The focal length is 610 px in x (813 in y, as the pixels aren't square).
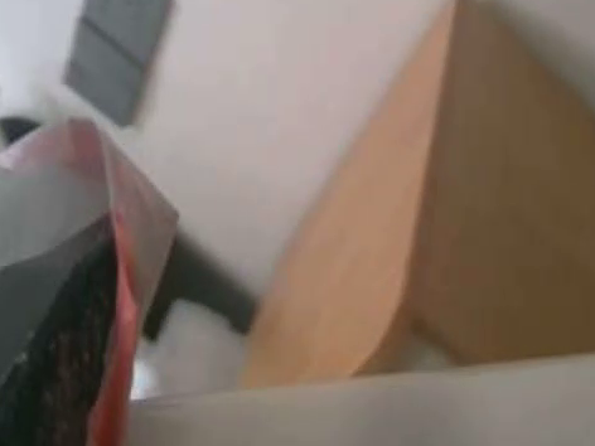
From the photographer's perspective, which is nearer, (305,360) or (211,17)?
(305,360)

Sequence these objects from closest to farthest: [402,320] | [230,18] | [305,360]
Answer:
[402,320]
[305,360]
[230,18]

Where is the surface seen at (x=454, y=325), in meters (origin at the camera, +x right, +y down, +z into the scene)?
(0.092, 0.045, 0.353)

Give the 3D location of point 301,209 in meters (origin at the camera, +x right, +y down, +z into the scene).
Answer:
(0.007, -0.012, 0.769)

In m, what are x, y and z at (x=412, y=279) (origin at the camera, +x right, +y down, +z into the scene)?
(0.068, 0.025, 0.353)

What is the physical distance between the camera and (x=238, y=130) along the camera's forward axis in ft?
2.431

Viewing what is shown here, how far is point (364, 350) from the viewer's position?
368mm

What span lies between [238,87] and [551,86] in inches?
13.52

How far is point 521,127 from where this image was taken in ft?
1.611

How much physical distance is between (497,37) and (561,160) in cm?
10.7

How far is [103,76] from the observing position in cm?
76.4

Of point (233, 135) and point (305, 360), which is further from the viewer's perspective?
point (233, 135)

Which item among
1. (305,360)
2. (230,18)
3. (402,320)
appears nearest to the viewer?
(402,320)

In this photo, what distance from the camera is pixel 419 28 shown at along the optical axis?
0.605m

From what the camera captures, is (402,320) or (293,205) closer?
(402,320)

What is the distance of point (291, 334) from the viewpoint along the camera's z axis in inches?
22.89

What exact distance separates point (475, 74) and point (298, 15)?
22.1 cm

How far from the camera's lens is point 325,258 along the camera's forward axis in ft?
1.873

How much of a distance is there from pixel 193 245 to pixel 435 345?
553 mm

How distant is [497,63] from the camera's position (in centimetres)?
52.0

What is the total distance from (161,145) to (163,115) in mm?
35

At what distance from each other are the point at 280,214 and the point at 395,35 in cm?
24.8

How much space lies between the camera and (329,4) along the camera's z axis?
2.043 ft
